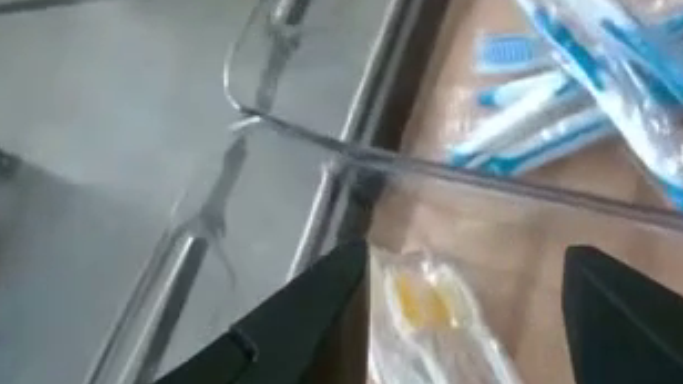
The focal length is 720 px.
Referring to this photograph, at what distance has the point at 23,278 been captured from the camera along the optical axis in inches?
94.10

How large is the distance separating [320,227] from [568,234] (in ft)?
0.39

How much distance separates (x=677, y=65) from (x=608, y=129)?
37 millimetres

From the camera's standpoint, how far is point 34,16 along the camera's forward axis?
3560 millimetres

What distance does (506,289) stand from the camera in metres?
0.29

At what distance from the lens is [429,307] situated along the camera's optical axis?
29.6 cm

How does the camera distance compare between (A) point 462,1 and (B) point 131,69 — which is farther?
(B) point 131,69

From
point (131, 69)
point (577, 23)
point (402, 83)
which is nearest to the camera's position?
point (577, 23)

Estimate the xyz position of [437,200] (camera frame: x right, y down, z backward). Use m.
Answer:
(0.046, 0.004, -0.339)

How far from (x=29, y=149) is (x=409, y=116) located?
276.9 cm

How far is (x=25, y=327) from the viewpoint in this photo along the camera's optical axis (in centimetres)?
223.9

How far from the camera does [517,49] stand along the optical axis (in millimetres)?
324

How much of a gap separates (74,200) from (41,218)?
19.3 centimetres

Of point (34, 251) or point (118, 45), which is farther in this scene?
point (118, 45)

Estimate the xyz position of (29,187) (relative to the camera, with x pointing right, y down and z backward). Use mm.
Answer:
(-1113, -20, -2695)

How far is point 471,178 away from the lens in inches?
12.31

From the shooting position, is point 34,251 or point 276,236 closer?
point 276,236

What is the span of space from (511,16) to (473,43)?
24 mm

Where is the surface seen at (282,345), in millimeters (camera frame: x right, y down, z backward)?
(-6, 16, -75)

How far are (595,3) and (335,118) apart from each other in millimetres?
139

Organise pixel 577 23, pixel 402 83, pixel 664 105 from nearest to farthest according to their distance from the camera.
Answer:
pixel 664 105 < pixel 577 23 < pixel 402 83

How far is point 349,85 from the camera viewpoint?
0.37 m

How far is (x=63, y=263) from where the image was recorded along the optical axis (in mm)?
2272
